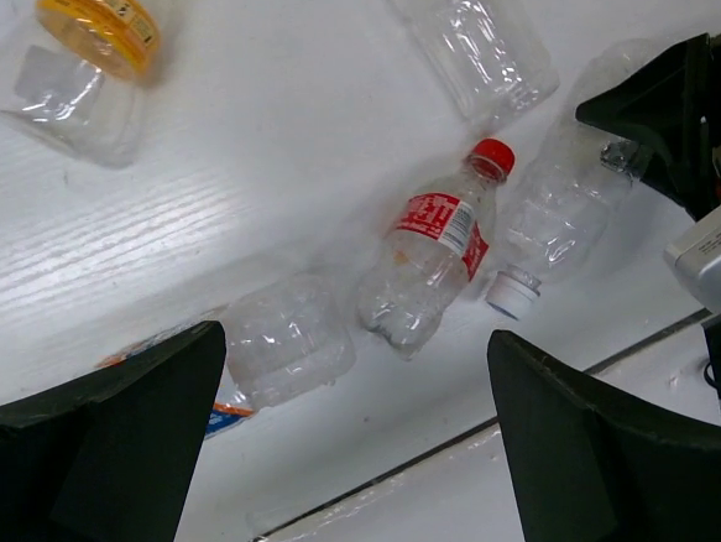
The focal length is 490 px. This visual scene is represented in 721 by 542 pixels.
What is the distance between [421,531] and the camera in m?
0.366

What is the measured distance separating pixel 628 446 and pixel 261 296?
26.7 cm

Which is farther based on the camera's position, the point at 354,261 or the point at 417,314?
the point at 354,261

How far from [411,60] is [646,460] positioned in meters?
0.326

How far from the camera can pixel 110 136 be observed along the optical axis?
0.981 feet

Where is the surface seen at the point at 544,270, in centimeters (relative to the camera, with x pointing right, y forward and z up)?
(14.5, 37.7, 0.0)

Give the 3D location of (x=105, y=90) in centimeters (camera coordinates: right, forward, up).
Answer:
(-15.3, 29.6, 10.8)

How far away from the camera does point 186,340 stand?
0.124 metres

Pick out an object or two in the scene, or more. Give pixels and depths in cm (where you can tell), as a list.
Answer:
- clear white-capped bottle (559, 214)
- orange-capped bottle (71, 53): 29.0 cm
- blue-label bottle (281, 345): 27.4 cm

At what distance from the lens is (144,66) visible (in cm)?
26.8

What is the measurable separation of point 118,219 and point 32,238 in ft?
0.160

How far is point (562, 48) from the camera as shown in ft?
1.197

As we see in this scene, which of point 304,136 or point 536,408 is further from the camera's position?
point 304,136

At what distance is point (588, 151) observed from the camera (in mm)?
377

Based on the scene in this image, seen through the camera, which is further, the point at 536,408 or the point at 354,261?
the point at 354,261

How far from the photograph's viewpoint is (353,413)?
13.78 inches

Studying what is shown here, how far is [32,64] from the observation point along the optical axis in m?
0.286

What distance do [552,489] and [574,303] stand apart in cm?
32.3
